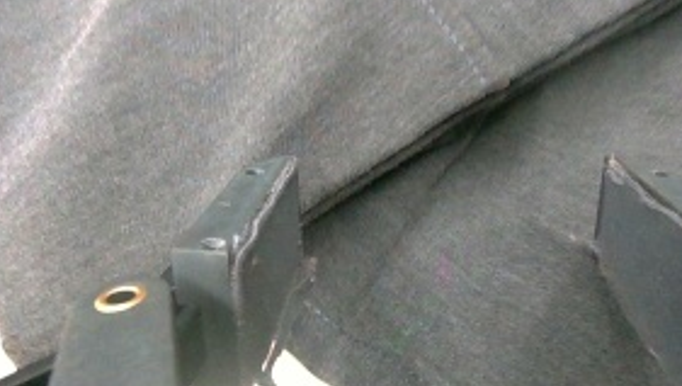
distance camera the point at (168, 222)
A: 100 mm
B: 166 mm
A: 100 mm
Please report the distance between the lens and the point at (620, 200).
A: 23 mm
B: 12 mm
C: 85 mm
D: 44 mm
C: 85 mm
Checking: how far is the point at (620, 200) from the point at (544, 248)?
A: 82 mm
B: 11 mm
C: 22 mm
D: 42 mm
C: 22 mm
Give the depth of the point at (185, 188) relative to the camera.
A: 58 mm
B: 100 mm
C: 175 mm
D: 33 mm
B: 100 mm
